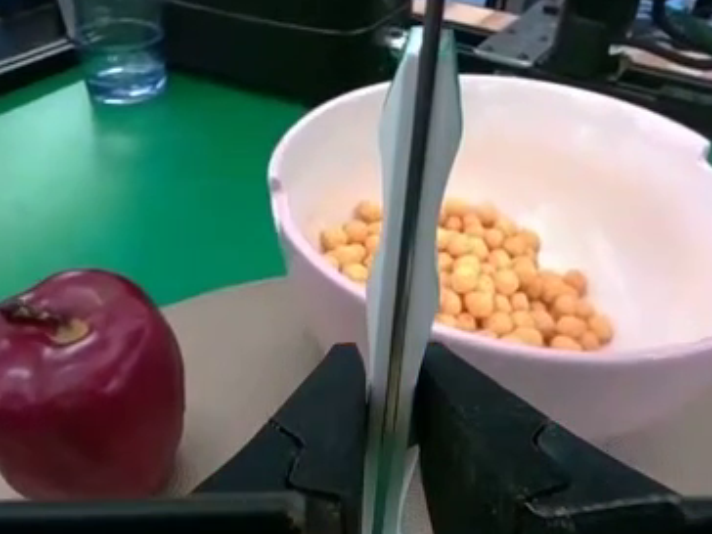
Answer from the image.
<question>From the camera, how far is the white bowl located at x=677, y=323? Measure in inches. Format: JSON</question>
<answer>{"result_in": 9.6}</answer>
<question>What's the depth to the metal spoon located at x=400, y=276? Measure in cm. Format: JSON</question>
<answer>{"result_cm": 8.8}</answer>
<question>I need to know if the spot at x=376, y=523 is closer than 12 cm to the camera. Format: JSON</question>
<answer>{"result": true}</answer>
